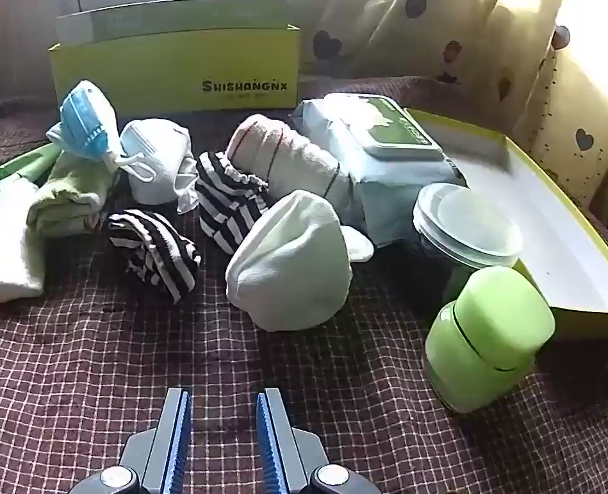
distance camera the white sock at (293, 272)
18.2 centimeters

What's the depth of the spot at pixel (310, 459) in this frame?
8.3 centimeters

how far past the spot at pixel (496, 390) is the spot at pixel (252, 175), depth-wise
5.3 centimeters

what depth is the spot at pixel (224, 61) at
38.8 centimeters

Which one is more distant from the lens: the spot at pixel (412, 360) or the spot at pixel (476, 392)?
the spot at pixel (412, 360)

The checked cloth at (30, 384) — depth?
15.4 centimeters

is the camera less than 10 centimeters away from the spot at pixel (233, 143)
(yes/no)
no

